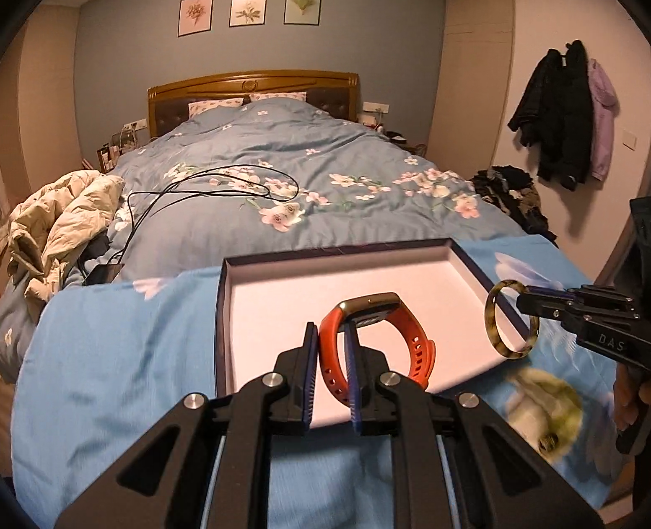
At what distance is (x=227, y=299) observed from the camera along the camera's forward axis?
254 mm

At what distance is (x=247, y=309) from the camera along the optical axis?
257mm

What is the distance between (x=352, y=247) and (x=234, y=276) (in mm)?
142

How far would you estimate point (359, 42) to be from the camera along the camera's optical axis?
1.614m

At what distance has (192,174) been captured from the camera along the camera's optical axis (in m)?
0.625

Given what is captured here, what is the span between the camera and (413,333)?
5.46 inches

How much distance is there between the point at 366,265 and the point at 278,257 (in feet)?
0.355

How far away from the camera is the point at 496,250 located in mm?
379

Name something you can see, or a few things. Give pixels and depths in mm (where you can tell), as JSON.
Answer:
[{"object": "blue floral duvet", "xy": [286, 161], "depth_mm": 947}, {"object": "black cable", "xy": [227, 186]}, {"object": "orange smart band", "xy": [405, 353]}, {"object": "cream jacket", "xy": [60, 219]}, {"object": "light blue flowered cloth", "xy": [118, 349], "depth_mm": 190}, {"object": "bangle", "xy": [491, 324]}]

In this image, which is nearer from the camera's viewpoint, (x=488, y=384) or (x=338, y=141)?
(x=488, y=384)

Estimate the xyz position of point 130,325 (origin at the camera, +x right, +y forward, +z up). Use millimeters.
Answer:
(-213, 216, -66)

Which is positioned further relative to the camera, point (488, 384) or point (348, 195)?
point (348, 195)

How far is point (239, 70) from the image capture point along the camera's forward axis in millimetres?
1603

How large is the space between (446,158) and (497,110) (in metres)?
0.799

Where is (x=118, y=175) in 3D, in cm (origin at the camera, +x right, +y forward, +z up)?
(-97.2, 86.2, 41.5)

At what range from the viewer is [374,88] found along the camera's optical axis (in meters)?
1.932

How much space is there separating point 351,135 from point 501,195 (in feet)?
3.346

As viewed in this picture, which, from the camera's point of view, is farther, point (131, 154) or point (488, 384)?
point (131, 154)
